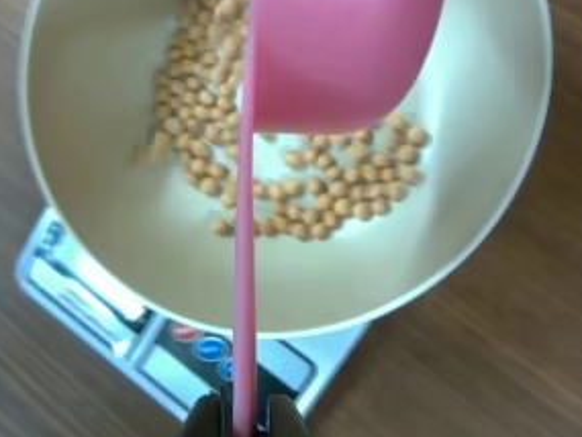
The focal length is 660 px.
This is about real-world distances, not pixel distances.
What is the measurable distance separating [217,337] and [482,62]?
0.158m

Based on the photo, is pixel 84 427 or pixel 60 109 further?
pixel 84 427

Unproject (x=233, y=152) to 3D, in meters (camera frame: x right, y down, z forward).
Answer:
(-0.023, -0.026, 0.254)

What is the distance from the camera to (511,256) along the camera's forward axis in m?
0.287

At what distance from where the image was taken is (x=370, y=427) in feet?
0.981

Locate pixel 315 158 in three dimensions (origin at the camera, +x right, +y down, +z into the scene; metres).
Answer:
(0.009, -0.024, 0.258)

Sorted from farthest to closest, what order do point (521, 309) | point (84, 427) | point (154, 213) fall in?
point (84, 427) → point (521, 309) → point (154, 213)

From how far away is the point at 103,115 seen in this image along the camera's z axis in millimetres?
252

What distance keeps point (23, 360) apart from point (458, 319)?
0.214m

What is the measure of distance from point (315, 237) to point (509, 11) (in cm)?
10.6

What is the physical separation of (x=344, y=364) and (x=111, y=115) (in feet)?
0.487

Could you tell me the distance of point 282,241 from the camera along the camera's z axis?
26.1 cm

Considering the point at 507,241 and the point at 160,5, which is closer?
the point at 160,5

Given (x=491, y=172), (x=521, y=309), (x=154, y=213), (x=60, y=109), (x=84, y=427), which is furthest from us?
(x=84, y=427)

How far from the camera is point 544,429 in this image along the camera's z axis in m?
0.285

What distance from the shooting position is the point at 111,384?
1.062 ft

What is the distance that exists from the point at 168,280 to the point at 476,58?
0.437 ft

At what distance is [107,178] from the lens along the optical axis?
24.6cm

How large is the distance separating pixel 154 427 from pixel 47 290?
8.3cm

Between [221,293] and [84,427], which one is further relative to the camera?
[84,427]

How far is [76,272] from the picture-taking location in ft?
1.010

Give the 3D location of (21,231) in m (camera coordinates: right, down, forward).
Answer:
(-0.139, 0.007, 0.333)

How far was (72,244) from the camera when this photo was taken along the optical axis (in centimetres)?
30.7
